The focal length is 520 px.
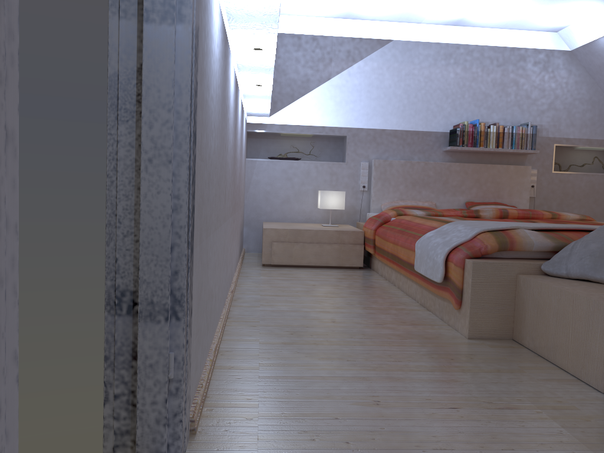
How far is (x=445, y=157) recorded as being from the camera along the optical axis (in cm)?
541

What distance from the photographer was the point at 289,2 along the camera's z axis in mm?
4837

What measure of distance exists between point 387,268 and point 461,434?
2523 mm

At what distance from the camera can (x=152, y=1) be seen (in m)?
1.15

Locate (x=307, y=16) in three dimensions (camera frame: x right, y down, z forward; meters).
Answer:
(0.05, -2.09, 5.20)

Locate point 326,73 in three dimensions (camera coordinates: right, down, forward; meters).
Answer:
(0.25, -1.54, 5.25)

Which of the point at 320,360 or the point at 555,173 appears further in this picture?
the point at 555,173

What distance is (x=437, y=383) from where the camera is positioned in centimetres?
181

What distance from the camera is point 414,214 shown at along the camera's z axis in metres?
4.28

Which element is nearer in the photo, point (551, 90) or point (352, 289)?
point (352, 289)

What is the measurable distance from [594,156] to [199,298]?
5669mm

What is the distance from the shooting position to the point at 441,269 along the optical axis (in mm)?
2562

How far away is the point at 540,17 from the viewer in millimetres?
4978

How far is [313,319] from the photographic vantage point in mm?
2647

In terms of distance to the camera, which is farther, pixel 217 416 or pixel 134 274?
pixel 217 416

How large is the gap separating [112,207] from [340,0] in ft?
13.6

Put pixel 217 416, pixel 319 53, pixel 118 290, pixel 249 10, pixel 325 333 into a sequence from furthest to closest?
1. pixel 319 53
2. pixel 325 333
3. pixel 249 10
4. pixel 217 416
5. pixel 118 290

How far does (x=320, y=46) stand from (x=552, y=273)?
3650 millimetres

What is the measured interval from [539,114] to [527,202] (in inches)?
36.9

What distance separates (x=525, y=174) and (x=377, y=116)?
1641 millimetres

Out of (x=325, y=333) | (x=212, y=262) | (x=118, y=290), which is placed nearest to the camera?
(x=118, y=290)

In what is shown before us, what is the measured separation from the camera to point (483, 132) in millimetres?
5205

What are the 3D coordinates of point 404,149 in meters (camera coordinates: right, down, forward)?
(1.05, -0.79, 5.37)
